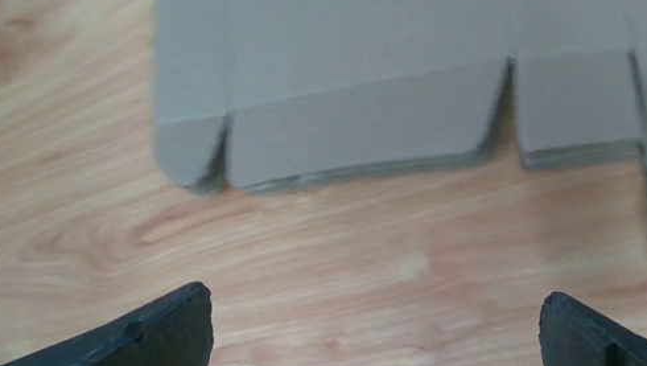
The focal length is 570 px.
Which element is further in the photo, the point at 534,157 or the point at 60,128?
the point at 60,128

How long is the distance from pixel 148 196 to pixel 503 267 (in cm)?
25.2

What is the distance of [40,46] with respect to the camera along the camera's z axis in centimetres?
49.9

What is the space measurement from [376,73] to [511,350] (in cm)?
16.9

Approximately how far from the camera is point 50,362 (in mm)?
96

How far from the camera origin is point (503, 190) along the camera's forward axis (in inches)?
11.44

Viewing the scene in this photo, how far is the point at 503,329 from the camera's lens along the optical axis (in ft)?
0.909

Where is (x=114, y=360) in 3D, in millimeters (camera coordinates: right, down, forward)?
(-36, 31, 102)

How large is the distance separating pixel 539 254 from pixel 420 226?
6.7cm

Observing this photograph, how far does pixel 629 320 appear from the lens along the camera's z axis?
249mm

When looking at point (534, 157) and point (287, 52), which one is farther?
point (287, 52)

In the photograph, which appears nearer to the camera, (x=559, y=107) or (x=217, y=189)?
(x=559, y=107)

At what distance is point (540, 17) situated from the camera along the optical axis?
0.941ft

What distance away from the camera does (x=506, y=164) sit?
0.293m

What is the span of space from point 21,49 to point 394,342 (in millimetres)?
403

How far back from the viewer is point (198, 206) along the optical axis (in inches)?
15.35

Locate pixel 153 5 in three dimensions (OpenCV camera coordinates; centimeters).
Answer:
(-12.1, -12.8, 44.4)

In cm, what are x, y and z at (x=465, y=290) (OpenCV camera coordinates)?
(7.6, 5.7, 29.1)

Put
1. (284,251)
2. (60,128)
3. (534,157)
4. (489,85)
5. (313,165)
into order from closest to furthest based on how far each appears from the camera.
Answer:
(534,157), (489,85), (313,165), (284,251), (60,128)

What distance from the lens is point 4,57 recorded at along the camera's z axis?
20.48 inches

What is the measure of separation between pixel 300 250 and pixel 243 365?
0.080 m

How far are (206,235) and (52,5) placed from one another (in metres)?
0.257

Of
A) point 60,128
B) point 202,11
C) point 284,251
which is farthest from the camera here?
point 60,128
